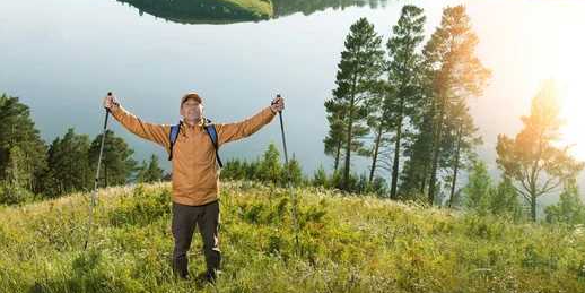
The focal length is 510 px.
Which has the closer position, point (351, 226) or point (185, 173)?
point (185, 173)

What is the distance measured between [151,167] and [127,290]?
6730 cm

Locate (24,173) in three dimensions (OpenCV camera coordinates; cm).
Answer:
(-3046, 308, 5748)

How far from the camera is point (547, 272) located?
7.54 meters

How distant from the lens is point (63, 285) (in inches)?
241

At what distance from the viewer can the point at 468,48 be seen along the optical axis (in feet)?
120

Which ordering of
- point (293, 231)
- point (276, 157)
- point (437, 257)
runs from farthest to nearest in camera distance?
point (276, 157) > point (293, 231) > point (437, 257)

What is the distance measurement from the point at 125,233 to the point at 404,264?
4.87 m

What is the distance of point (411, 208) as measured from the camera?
15151 mm

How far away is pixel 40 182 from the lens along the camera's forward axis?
65.2 metres

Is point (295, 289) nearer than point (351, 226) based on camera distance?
Yes

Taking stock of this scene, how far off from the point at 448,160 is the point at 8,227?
44.1 m

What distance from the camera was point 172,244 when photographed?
8213 mm

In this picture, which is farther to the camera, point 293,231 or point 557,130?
point 557,130

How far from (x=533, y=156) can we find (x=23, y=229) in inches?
1560

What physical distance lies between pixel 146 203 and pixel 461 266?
7112 millimetres

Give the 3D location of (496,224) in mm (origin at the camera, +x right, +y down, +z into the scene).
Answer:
(4791, 1831, 12110)

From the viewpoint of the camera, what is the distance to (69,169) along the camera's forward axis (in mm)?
62063

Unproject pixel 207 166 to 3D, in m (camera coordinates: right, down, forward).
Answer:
(-1.14, 0.27, 6.82)

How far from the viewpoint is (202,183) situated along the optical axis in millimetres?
6838

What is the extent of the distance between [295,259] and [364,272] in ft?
3.55

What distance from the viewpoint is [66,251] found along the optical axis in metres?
8.29

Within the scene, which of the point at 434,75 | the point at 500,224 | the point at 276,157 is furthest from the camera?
the point at 434,75
